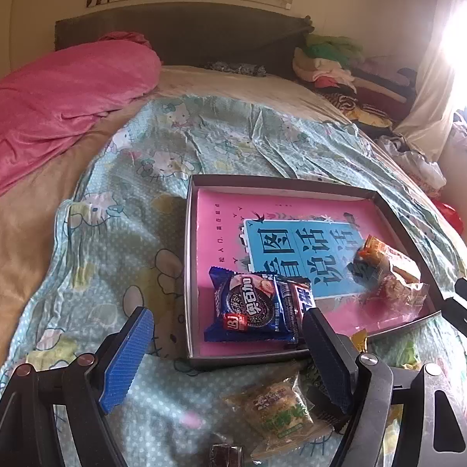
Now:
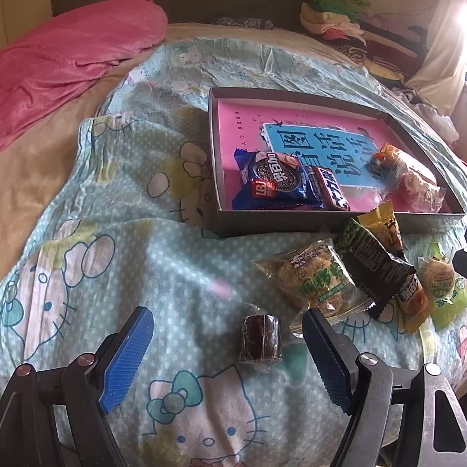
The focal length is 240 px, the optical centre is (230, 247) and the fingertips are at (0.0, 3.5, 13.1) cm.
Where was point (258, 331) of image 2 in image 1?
[223, 458]
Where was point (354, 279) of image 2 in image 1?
[315, 411]
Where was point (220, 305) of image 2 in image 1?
[191, 433]
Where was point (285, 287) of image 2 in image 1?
[250, 420]
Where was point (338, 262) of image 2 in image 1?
[300, 402]
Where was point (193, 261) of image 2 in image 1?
[166, 394]
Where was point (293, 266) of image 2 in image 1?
[257, 407]
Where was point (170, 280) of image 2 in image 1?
[146, 414]
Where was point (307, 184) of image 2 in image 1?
[280, 316]
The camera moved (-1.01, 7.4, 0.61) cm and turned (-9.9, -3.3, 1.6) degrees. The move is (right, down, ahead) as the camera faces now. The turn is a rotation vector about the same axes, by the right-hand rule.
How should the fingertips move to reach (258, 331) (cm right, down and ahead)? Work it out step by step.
Match in image 1: (223, 458)
Lens distortion: too large to triangulate
Depth by eye ≈ 13.6 cm
Right of the camera ≈ 1.7 cm
Down from the camera ≈ 5.0 cm
Offset = (right, down, depth) − fingertips = (1.7, 5.0, 13.6) − (0.0, 3.5, 13.1) = (1.7, 1.5, 0.5) cm
Between the fingers? maybe
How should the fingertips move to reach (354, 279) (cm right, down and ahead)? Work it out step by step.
Match in image 1: (315, 411)
Lens distortion: too large to triangulate
Depth by eye ≈ 15.9 cm
Right of the camera ≈ 9.1 cm
Down from the camera ≈ 2.4 cm
Offset = (right, down, depth) − fingertips = (9.1, 2.4, 15.9) − (0.0, 3.5, 13.1) = (9.1, -1.1, 2.8) cm
Between the fingers? no
